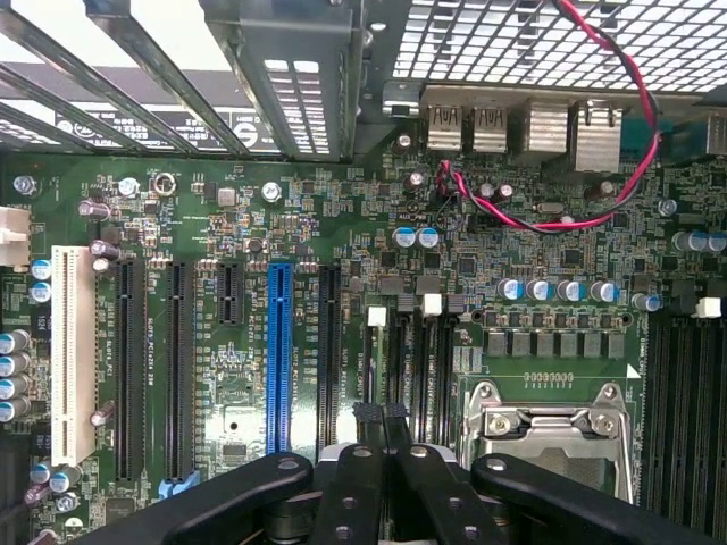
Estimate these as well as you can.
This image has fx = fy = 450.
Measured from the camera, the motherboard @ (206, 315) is 18.7 cm away.
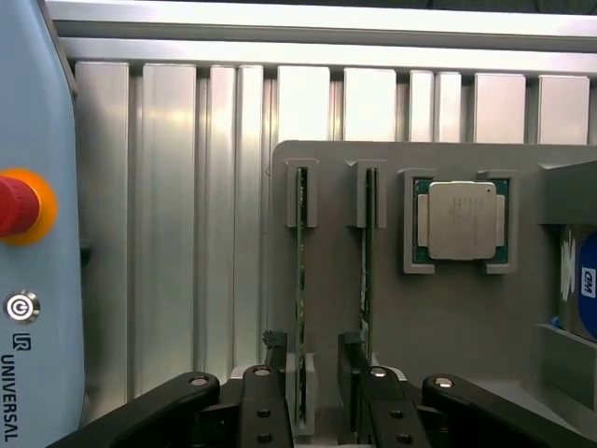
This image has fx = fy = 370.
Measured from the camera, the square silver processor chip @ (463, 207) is 20.0 cm away.
